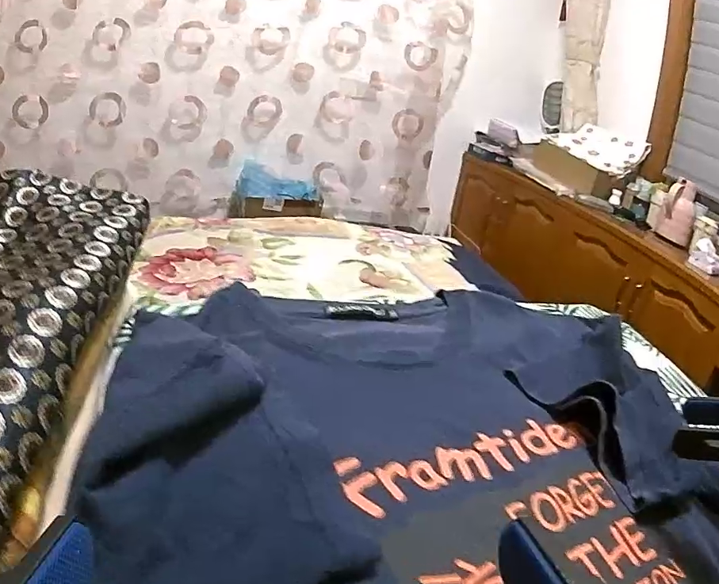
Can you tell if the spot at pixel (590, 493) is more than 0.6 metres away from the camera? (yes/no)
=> no
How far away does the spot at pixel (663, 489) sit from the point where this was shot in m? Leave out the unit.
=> 0.27
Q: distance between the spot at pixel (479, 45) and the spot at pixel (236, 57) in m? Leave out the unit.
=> 1.13
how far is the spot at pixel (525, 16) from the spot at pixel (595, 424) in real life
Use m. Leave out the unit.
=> 2.42
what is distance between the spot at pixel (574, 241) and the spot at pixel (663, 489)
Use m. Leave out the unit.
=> 1.60
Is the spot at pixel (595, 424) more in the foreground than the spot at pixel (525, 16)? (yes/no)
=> yes
